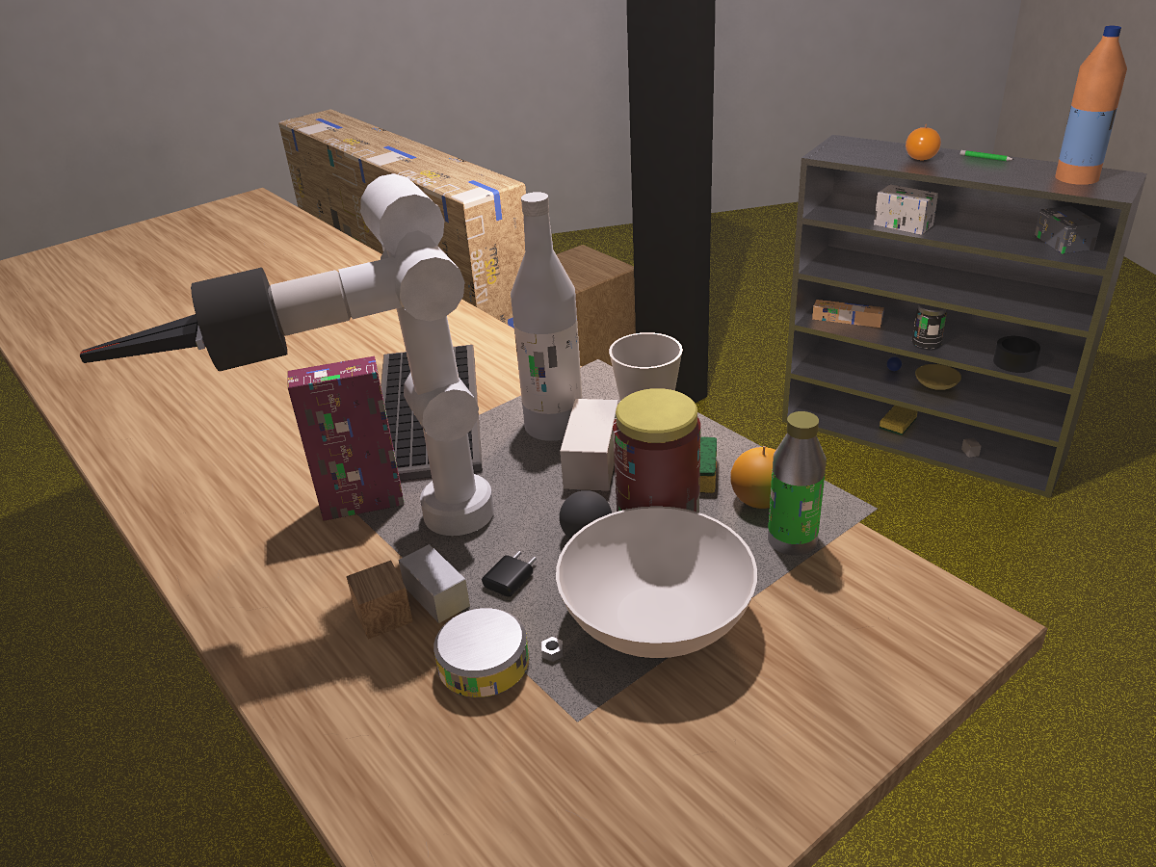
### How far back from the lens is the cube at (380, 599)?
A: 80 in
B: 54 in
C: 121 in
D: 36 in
D

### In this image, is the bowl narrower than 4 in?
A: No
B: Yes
A

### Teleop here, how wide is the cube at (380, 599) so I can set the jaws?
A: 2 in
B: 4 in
A

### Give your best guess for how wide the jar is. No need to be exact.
3 in

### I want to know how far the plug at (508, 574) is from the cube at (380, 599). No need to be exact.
5 in

